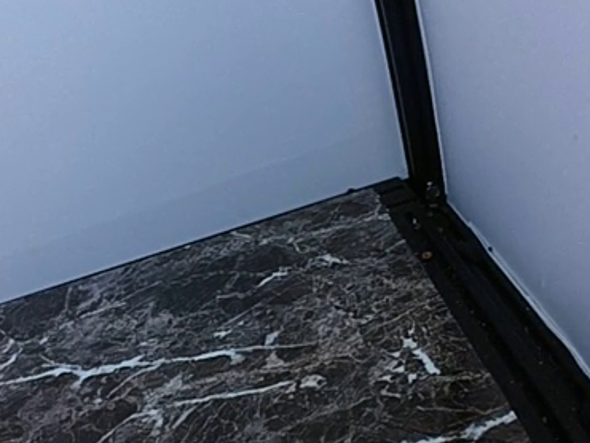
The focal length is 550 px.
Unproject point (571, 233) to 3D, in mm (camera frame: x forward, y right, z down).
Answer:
(318, 176, 8)

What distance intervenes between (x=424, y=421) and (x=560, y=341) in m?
0.132

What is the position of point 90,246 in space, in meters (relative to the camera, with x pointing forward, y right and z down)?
(0.554, -0.218, 0.027)

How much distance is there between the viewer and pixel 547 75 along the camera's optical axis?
0.291 meters

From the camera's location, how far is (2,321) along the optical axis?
0.500 m

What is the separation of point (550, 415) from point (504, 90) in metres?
0.218

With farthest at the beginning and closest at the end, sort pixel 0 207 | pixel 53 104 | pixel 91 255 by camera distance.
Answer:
pixel 91 255 > pixel 0 207 > pixel 53 104

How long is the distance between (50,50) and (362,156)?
328 mm

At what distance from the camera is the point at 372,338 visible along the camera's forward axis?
0.364 metres

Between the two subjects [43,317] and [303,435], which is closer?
[303,435]

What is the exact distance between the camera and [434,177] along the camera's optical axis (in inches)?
21.79

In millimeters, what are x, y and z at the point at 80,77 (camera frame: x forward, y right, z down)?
(472, -201, -133)

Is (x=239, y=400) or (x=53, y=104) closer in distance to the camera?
(x=239, y=400)

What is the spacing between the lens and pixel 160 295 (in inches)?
18.63

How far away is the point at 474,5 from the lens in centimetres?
35.3

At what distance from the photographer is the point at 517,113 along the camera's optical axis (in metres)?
0.346

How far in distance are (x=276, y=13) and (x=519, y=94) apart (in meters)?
0.244

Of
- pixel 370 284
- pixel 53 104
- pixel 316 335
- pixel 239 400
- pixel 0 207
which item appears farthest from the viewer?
pixel 0 207

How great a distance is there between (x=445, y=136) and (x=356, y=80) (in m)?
0.103

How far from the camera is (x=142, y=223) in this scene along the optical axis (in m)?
0.552

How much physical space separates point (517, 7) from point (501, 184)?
15.3cm

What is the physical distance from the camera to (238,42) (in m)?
0.484

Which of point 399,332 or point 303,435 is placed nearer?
point 303,435
